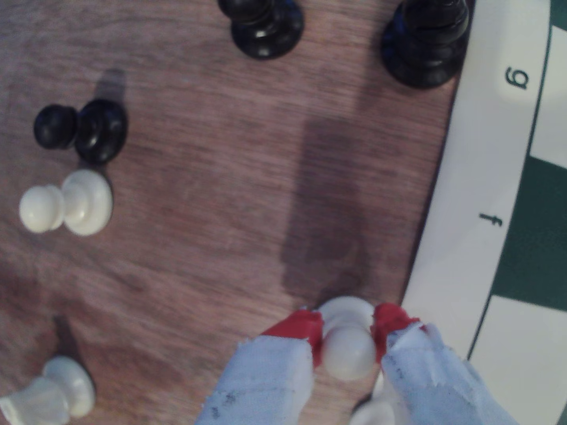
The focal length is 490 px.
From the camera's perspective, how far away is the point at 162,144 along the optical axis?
126mm

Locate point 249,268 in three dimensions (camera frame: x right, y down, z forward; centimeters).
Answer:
(-0.9, 1.5, 12.5)

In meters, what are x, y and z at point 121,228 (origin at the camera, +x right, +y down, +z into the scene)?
(-0.047, 0.004, 0.131)

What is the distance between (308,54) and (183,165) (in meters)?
0.043

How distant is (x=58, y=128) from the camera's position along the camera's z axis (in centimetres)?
10.2

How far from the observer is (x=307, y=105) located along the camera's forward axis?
118 millimetres

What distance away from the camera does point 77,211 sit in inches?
4.79

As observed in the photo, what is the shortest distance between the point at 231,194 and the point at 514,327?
8.2 centimetres

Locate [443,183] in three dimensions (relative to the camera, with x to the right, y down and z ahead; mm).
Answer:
(39, -7, 113)

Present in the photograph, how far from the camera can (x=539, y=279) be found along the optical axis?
110mm

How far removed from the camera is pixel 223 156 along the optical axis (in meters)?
0.124

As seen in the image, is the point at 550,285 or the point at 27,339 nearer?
the point at 550,285

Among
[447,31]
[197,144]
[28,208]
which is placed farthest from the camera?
[197,144]

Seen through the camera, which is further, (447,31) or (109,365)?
(109,365)

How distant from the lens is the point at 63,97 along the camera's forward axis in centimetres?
13.2

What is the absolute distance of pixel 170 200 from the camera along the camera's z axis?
0.128 meters

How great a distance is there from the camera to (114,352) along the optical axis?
136mm

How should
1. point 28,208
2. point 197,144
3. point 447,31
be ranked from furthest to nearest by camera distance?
point 197,144
point 28,208
point 447,31

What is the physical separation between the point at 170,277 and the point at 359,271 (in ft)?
0.168

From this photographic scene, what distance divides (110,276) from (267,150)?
5.9 centimetres

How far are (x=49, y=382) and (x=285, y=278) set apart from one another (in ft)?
0.274

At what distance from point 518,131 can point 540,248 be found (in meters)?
0.031

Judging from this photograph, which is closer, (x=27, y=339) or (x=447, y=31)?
(x=447, y=31)
